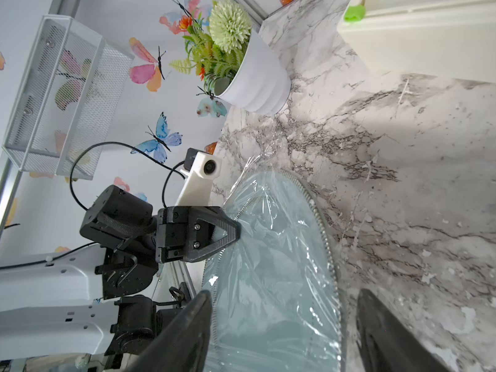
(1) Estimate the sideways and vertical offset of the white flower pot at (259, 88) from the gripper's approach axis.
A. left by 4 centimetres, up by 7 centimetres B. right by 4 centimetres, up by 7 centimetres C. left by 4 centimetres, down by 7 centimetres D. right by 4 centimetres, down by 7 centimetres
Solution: A. left by 4 centimetres, up by 7 centimetres
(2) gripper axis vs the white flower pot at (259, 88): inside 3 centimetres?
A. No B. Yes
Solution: A. No
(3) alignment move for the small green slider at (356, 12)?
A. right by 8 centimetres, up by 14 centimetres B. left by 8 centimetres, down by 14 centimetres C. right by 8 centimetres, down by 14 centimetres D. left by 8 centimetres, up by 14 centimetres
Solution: A. right by 8 centimetres, up by 14 centimetres
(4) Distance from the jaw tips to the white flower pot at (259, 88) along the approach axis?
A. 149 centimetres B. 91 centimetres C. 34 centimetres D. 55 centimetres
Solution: C. 34 centimetres
